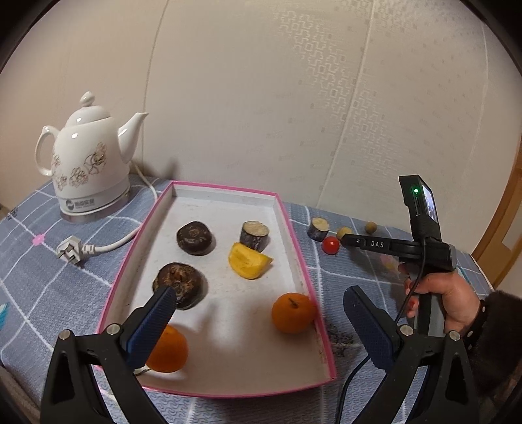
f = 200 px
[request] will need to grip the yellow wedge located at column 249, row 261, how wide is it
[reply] 45 mm
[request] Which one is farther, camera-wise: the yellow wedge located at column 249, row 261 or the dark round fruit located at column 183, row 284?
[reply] the yellow wedge
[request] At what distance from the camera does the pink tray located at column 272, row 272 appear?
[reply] 238 mm
